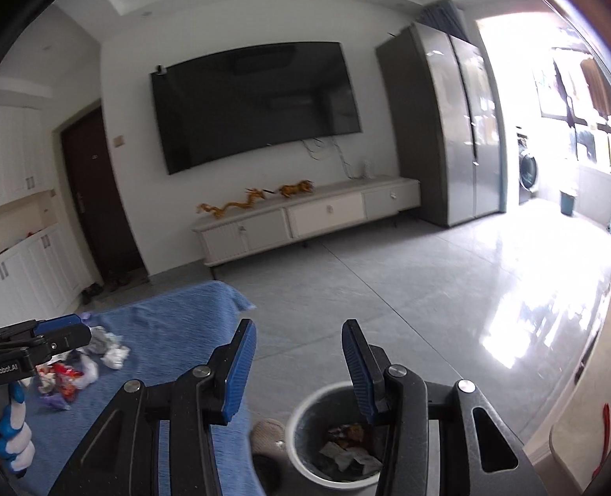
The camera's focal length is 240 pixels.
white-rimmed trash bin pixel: x=303, y=415
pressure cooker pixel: can't see any pressure cooker
